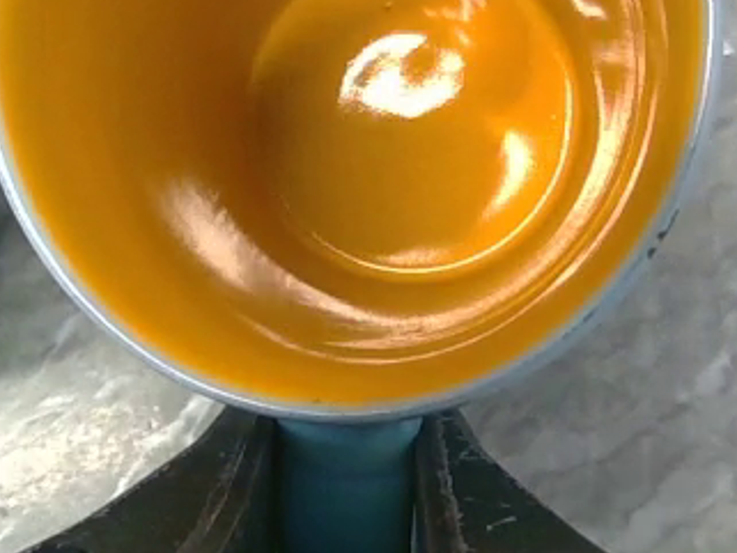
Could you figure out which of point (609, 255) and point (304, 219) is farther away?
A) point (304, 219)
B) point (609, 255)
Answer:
A
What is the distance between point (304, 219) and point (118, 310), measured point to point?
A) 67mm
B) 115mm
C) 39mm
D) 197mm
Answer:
C
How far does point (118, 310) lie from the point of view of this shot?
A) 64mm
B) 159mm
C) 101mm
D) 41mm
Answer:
C
